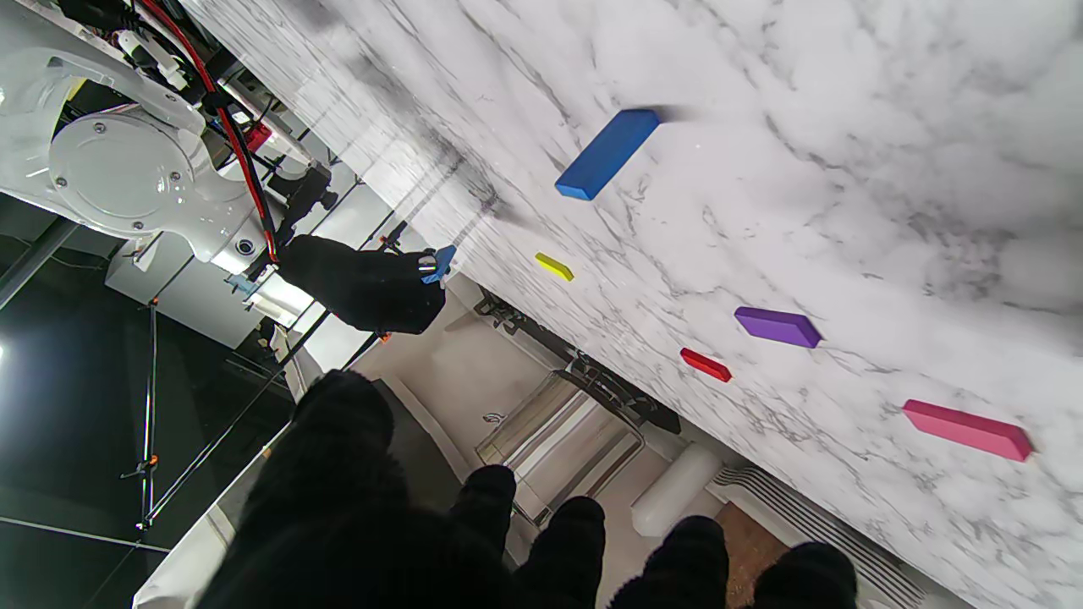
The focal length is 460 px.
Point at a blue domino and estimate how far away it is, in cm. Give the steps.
Pixel: (607, 153)
Opposite edges: (568, 196), (646, 109)
Span in the image = √((646 − 568)² + (196 − 109)²) = 117 px
True span ≈ 4.6 cm
Distance from the camera = focal length × true span / span in the image = 460 × 4.6 / 117 = 18.1 cm
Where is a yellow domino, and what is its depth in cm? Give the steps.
Pixel: (558, 269)
Opposite edges: (535, 254), (573, 277)
Span in the image = √((573 − 535)² + (277 − 254)²) = 44 px
True span ≈ 4.7 cm
Distance from the camera = focal length × true span / span in the image = 460 × 4.7 / 44 = 49.1 cm
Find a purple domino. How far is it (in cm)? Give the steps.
Pixel: (768, 324)
Opposite edges: (735, 316), (819, 334)
Span in the image = √((819 − 735)² + (334 − 316)²) = 86 px
True span ≈ 4.4 cm
Distance from the camera = focal length × true span / span in the image = 460 × 4.4 / 86 = 23.5 cm
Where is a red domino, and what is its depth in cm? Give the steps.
Pixel: (700, 362)
Opposite edges: (680, 352), (731, 377)
Span in the image = √((731 − 680)² + (377 − 352)²) = 57 px
True span ≈ 4.7 cm
Distance from the camera = focal length × true span / span in the image = 460 × 4.7 / 57 = 37.9 cm
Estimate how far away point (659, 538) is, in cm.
68.0
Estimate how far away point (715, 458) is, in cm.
69.7
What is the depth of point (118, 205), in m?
0.311
